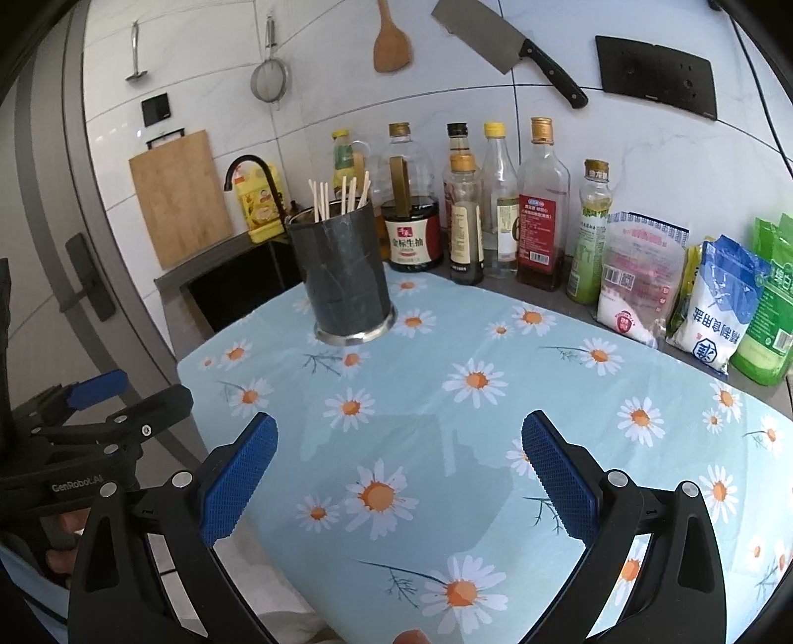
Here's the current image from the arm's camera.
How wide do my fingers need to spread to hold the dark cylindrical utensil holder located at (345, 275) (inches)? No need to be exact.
4
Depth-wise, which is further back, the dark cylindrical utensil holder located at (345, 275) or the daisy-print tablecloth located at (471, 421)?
dark cylindrical utensil holder
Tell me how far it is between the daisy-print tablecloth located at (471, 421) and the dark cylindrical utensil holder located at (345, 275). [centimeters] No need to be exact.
21
